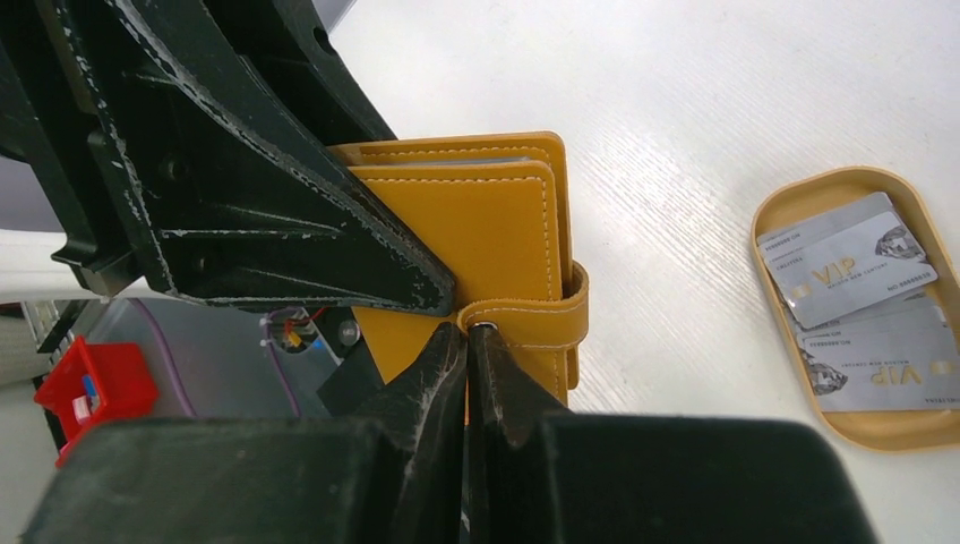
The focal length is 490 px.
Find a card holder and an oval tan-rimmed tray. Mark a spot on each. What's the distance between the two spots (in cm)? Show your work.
Card holder: at (476, 227), depth ~ 12.7 cm
Oval tan-rimmed tray: at (781, 210), depth ~ 37.2 cm
Offset across the image ~ 23.7 cm
Depth offset = 37.2 - 12.7 = 24.5 cm
Total distance = sqrt(offset across the image**2 + depth offset**2) = sqrt(23.7**2 + 24.5**2) = 34.1 cm
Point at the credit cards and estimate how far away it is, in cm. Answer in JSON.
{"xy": [849, 266], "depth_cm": 34.4}
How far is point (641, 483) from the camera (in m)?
0.031
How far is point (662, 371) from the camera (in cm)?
41.3
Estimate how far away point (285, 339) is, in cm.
59.3
